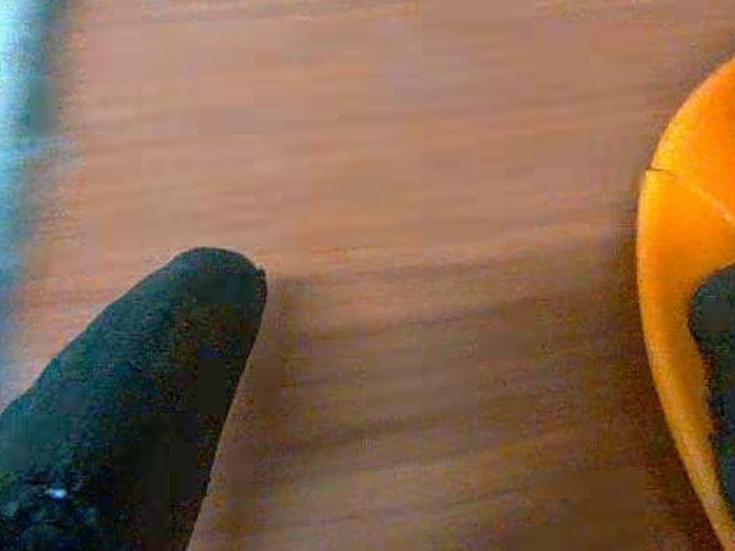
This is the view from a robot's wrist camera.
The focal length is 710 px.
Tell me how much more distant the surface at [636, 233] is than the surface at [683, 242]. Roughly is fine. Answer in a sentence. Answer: The offset in depth of the surface at [636, 233] relative to the surface at [683, 242] is 22 mm.
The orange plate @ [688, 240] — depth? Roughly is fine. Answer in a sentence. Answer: The distance from the camera to the orange plate @ [688, 240] is 104 mm.
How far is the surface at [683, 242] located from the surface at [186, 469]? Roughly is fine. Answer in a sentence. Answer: The Euclidean distance from the surface at [683, 242] to the surface at [186, 469] measures 76 mm.
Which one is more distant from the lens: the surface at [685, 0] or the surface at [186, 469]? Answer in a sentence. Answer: Ranking the surface at [685, 0] and the surface at [186, 469] by depth, the farther comes out as the surface at [685, 0].
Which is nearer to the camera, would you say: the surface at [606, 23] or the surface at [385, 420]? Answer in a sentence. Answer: Depth-wise, of the surface at [606, 23] and the surface at [385, 420], the nearer is the surface at [385, 420].
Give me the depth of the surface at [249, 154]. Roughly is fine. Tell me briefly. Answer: The surface at [249, 154] sits 142 mm from the camera.
